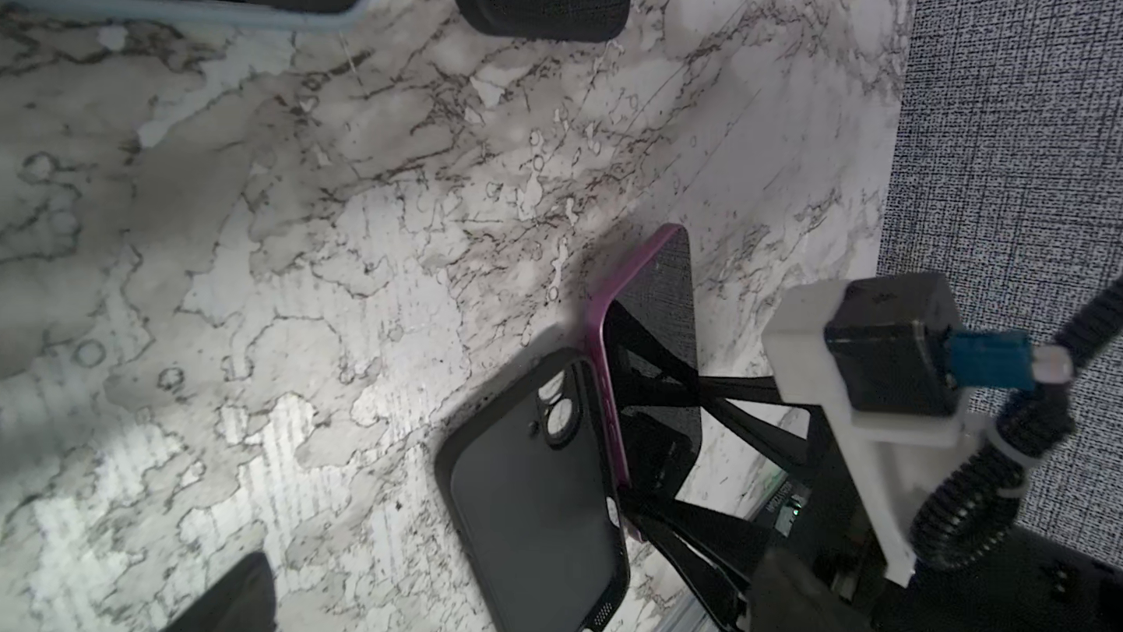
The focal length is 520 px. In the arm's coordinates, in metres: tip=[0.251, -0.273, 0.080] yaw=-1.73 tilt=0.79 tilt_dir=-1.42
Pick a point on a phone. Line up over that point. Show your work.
Phone: pixel (656, 298)
Where the gripper would land: (320, 430)
Error right in the picture ≈ 0.150 m
Error up in the picture ≈ 0.009 m
Picture right, in the arm's axes = (cos(yaw), sin(yaw)) = (cos(-1.73), sin(-1.73)) = (-0.159, -0.987)
Picture up, in the arm's axes = (-sin(yaw), cos(yaw)) = (0.987, -0.159)
Move = error right × picture right + error up × picture up = 0.150 × (-0.159, -0.987) + 0.009 × (0.987, -0.159) = (-0.015, -0.149) m
Goal = tip + move = (0.251, -0.273) + (-0.015, -0.149) = (0.236, -0.422) m
Distance to move = √((-0.015)² + (-0.149)²) = 0.150 m
Already lined up (within 0.02 m)? 0.150 ≥ 0.02, so no
